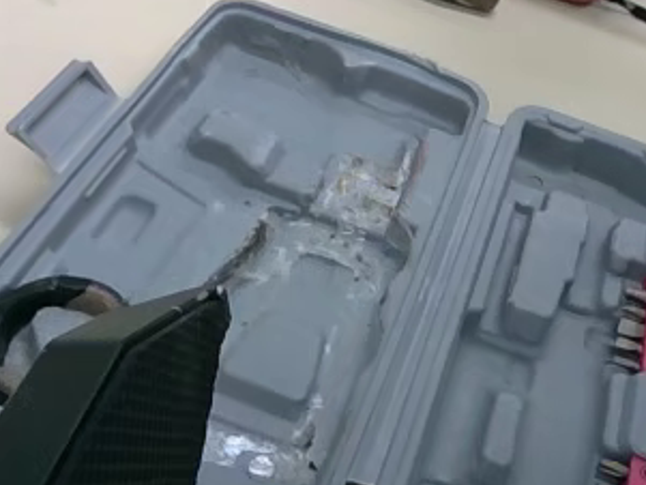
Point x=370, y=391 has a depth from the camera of 25.6 centimeters.
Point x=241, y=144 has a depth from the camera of 31.1 centimeters.
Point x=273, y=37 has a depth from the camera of 36.0 centimeters.
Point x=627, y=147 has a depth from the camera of 32.9 centimeters.
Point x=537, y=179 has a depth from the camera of 32.8 centimeters.
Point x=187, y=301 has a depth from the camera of 9.5 centimeters.
